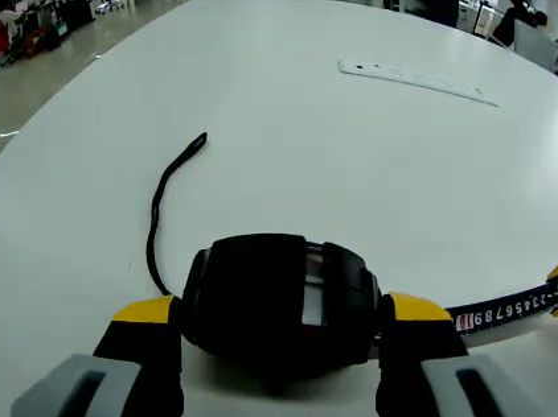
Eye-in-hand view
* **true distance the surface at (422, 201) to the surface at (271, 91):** 21 centimeters
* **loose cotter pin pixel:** not found
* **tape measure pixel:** (279, 287)
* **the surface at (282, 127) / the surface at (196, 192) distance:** 11 centimeters
